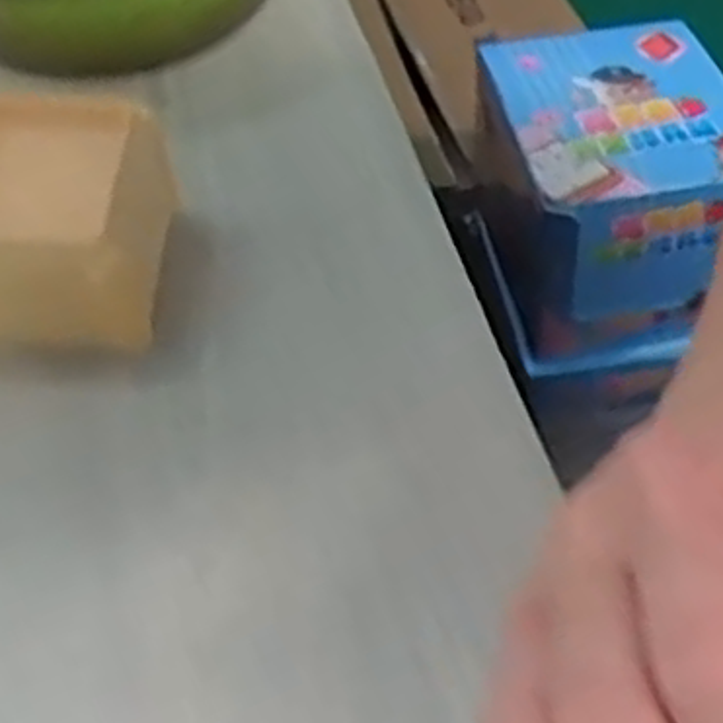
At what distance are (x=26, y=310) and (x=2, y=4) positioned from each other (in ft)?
0.49

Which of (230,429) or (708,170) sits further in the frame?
(708,170)

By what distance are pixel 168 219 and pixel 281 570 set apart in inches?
6.73

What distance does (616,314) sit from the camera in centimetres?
75.2

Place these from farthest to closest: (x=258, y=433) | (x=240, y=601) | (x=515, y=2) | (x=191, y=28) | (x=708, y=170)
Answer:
(x=515, y=2) > (x=708, y=170) > (x=191, y=28) > (x=258, y=433) > (x=240, y=601)

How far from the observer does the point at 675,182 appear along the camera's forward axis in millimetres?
693

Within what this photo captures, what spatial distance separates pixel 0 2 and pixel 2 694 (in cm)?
28.8

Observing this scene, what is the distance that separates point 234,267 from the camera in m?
0.53

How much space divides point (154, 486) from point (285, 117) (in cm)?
20.2

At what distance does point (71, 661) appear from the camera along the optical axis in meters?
0.40

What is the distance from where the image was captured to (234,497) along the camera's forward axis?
0.44 meters

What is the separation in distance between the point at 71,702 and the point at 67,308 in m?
0.14

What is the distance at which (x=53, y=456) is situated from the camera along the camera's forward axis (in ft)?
1.49

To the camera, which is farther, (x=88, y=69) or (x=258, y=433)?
(x=88, y=69)

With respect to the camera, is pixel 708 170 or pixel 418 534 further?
pixel 708 170

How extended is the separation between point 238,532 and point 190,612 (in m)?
0.03

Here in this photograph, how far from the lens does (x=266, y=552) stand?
0.42 m

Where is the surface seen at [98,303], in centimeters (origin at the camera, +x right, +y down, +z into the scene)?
(-9.6, -2.2, 45.7)

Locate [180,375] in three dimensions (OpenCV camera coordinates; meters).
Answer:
(-0.070, 0.005, 0.481)

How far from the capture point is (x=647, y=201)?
27.39 inches

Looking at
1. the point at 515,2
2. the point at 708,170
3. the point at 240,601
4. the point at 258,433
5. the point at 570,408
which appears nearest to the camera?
the point at 240,601

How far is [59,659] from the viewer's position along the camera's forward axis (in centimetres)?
40.3

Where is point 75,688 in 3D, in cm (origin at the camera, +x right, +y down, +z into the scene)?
(-8.8, 10.1, 39.7)
